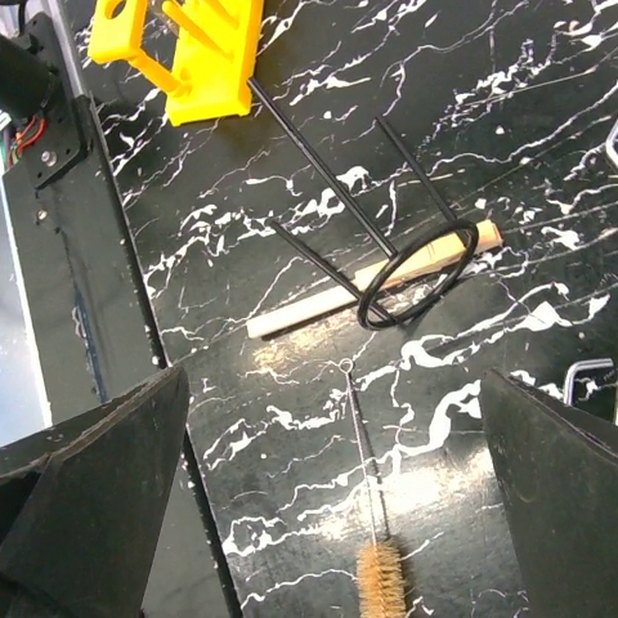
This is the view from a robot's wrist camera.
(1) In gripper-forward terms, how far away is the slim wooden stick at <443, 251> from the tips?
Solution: 140 mm in the pointing direction.
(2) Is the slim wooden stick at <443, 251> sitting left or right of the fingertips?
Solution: Right, that's it.
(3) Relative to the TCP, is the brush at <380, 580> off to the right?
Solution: yes
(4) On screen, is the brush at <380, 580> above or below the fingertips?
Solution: The brush at <380, 580> appears below the fingertips in the 2D image.
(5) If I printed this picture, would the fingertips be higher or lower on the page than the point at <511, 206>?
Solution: The fingertips are lower in the picture.
